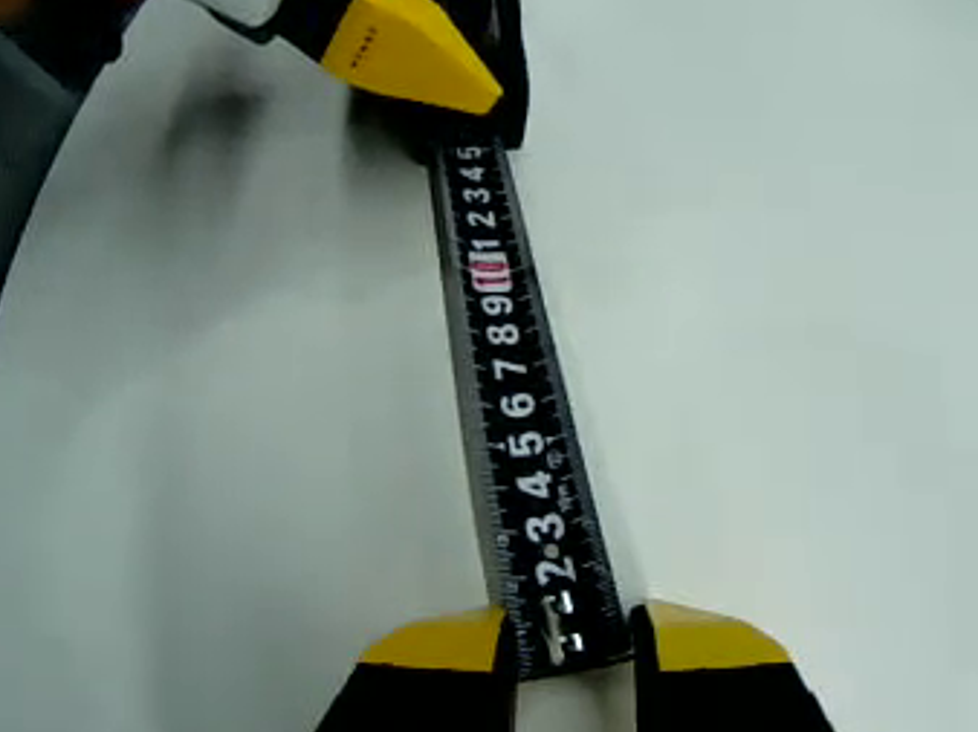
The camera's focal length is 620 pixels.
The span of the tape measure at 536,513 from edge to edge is 1 in.
